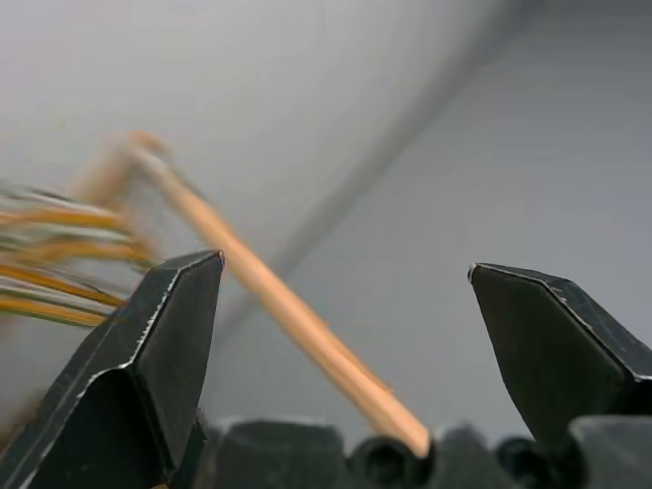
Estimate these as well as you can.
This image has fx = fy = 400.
(1) Roughly how far is the spot at x=83, y=406 from the spot at x=553, y=356 in the actual scene in cm? Roughly is fine. Format: JSON
Solution: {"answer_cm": 8}
(2) Roughly how far is the spot at x=538, y=427 from the spot at x=158, y=467 in the actual scene in cm? Roughly is fine. Format: JSON
Solution: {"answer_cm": 7}
(3) Roughly how far is the spot at x=145, y=297 from the spot at x=49, y=411 in the actual scene in cm? Roughly is fine. Format: JSON
Solution: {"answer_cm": 2}
